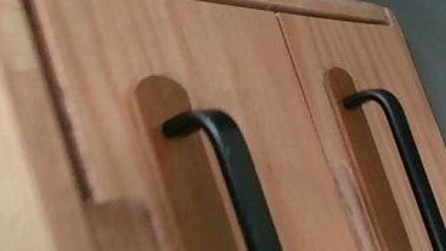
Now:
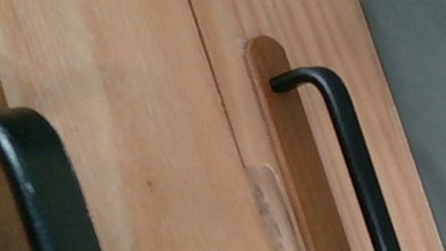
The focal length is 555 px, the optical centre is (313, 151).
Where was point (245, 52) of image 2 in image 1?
[325, 79]
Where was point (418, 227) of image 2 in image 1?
out of view
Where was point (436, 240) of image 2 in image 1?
out of view
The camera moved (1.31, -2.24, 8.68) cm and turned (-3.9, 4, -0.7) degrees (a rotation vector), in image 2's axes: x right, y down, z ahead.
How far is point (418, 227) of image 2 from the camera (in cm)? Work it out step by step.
Same point in image 1: out of view, so can't triangulate
Estimated depth ≈ 35.1 cm
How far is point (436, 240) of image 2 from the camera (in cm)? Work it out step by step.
Same point in image 1: out of view, so can't triangulate
Estimated depth ≈ 36.8 cm
